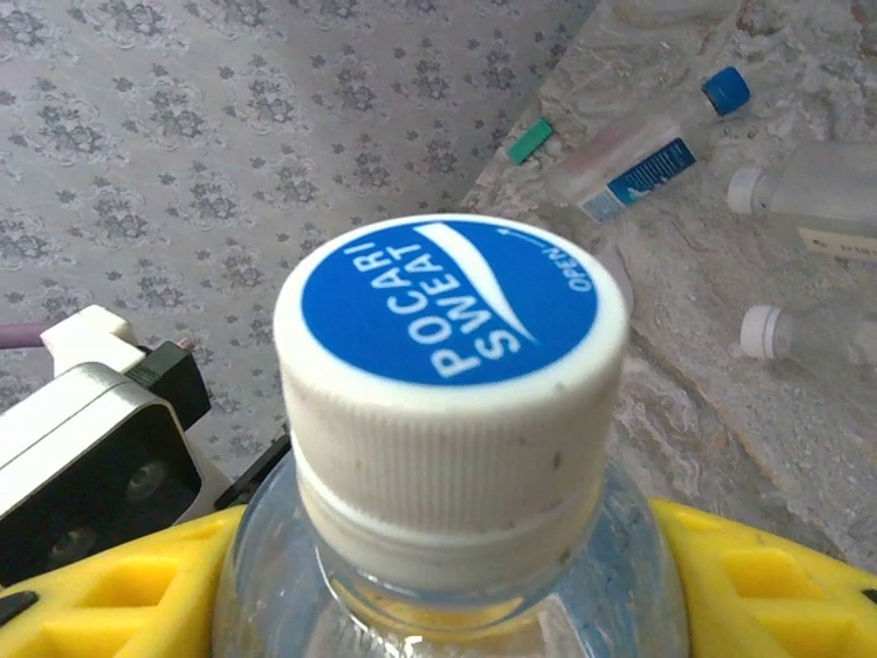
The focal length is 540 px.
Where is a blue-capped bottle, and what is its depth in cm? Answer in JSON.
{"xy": [644, 150], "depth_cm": 40.8}
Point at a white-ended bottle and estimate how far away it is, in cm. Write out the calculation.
Location: (817, 199)
Opposite edges: (802, 144), (802, 244)
Size in the image = 244 - 144 = 100 px
Physical size ≈ 6.0 cm
Depth = focal length · physical size / size in the image = 540 · 6.0 / 100 = 32.4 cm
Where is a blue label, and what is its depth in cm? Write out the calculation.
Location: (448, 302)
Opposite edges: (302, 302), (596, 302)
Size in the image = 596 - 302 = 294 px
Physical size ≈ 3.3 cm
Depth = focal length · physical size / size in the image = 540 · 3.3 / 294 = 6.1 cm
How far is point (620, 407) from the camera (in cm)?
40.7
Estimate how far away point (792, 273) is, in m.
0.352
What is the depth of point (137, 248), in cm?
53.6
